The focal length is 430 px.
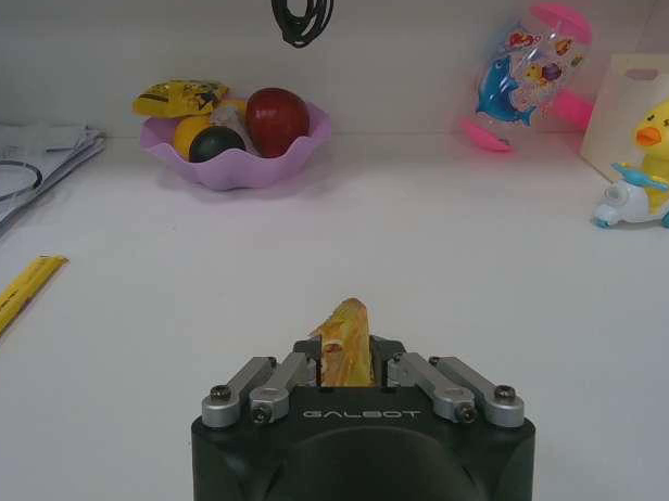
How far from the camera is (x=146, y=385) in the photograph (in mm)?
250

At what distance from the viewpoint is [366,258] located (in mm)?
359

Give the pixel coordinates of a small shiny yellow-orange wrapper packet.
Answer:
(345,342)

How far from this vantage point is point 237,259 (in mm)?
355

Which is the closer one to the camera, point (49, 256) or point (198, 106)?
point (49, 256)

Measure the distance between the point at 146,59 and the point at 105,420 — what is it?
0.470 metres

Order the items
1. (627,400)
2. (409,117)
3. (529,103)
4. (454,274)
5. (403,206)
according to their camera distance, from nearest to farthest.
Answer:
(627,400) → (454,274) → (403,206) → (529,103) → (409,117)

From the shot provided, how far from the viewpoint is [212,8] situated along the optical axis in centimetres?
50.7

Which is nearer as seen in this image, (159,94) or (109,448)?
(109,448)

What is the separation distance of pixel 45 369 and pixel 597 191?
0.530 meters

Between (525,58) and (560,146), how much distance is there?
14.9cm

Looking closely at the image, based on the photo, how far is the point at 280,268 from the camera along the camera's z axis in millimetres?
346

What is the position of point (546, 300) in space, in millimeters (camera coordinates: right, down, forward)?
(158, 38, 318)

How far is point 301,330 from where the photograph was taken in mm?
290

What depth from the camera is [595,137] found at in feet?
1.667

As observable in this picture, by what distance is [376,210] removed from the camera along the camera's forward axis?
425 millimetres

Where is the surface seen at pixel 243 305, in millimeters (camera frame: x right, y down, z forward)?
(-66, 40, 309)

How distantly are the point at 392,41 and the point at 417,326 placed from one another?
0.404 meters
